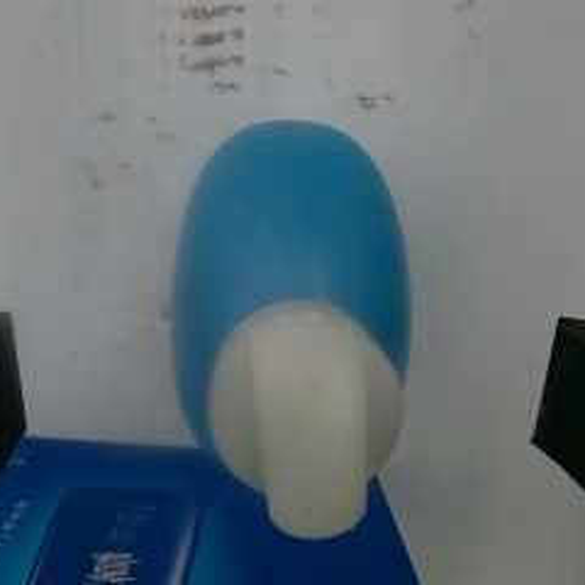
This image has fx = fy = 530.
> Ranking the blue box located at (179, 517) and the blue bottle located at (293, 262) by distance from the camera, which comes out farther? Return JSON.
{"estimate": "blue box"}
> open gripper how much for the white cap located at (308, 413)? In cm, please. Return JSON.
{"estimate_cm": 3.2}
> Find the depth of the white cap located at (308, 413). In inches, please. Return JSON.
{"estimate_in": 3.2}
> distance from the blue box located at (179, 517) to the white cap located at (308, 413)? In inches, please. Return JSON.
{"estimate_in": 7.3}
